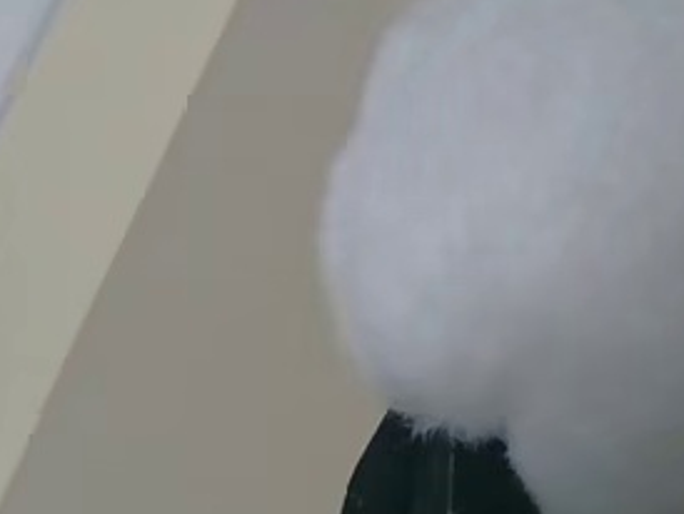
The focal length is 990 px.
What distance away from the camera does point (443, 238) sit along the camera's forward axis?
0.199ft

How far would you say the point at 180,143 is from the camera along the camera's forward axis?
40.3cm

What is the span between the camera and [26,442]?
412 mm

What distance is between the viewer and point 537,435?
0.197 ft

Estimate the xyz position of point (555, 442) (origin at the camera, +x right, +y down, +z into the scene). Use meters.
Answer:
(0.013, 0.011, 0.059)

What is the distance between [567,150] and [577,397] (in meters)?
0.015

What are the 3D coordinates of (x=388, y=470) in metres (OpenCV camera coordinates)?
(0.003, 0.014, 0.067)

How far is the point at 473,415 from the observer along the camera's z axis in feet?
0.206

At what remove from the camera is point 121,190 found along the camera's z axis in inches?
16.98

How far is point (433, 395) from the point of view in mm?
64

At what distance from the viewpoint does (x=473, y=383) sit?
0.061 m

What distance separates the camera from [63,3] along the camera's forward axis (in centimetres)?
58.2

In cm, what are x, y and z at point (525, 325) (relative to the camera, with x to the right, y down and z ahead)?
(1.1, 0.4, 5.8)
